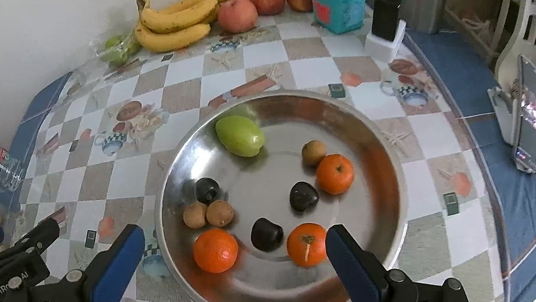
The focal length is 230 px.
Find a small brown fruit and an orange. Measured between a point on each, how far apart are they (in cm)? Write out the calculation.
Small brown fruit: pixel (220, 213), depth ≈ 21.4 cm
Orange: pixel (216, 248), depth ≈ 18.6 cm
Gap across the image ≈ 2.4 cm
Depth gap = 21.4 - 18.6 = 2.8 cm
Distance = sqrt(gap across the image^2 + depth gap^2) = sqrt(2.4^2 + 2.8^2) = 3.7 cm
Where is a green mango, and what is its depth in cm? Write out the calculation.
Position in the image: (239, 134)
Edge pixels: (222, 118), (257, 153)
Span in pixels = sqrt((257 - 222)^2 + (153 - 118)^2) = 49 px
True span ≈ 5.4 cm
Depth = focal length * true span / span in pixels = 230 * 5.4 / 49 = 25.3 cm
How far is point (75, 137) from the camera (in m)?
0.378
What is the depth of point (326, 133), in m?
0.241
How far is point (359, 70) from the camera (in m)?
0.279
